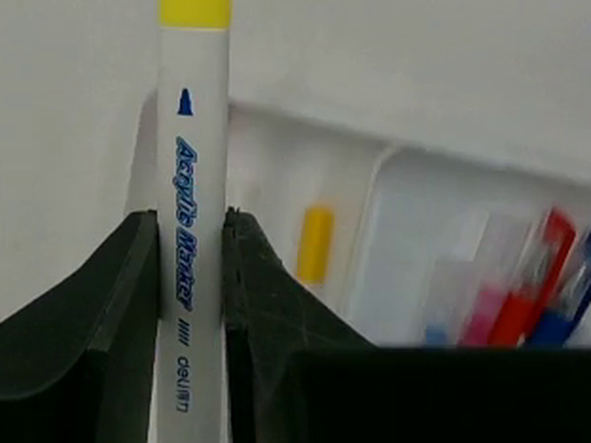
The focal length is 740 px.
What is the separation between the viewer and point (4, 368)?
0.238ft

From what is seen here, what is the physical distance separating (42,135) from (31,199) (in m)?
0.032

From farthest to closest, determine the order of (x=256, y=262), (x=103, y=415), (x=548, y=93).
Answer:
(x=548, y=93) > (x=256, y=262) > (x=103, y=415)

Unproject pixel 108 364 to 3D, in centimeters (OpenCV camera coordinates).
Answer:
(-2.1, 1.6, 8.2)

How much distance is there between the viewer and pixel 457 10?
0.288 m

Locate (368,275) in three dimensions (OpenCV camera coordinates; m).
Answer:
(0.029, 0.022, 0.313)

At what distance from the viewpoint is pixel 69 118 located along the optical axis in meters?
0.330

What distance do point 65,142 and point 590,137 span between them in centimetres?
22.1

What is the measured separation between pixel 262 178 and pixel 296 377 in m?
0.280

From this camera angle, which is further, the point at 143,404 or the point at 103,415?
the point at 143,404

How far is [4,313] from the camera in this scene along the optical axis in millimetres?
359

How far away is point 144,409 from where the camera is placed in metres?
0.119

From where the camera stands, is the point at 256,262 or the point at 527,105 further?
the point at 527,105

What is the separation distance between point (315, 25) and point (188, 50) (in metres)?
0.191

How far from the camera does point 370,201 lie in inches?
12.04

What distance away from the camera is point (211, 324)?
0.134 meters

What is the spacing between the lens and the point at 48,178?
339 millimetres

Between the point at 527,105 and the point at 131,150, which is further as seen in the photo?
the point at 131,150

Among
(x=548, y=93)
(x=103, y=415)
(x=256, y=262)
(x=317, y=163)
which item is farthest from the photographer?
(x=317, y=163)

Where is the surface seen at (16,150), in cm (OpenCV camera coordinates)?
(-13.2, -3.3, 33.9)

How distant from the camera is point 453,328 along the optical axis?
12.06 inches

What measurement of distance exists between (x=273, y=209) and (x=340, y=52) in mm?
71

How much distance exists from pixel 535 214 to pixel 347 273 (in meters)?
0.077
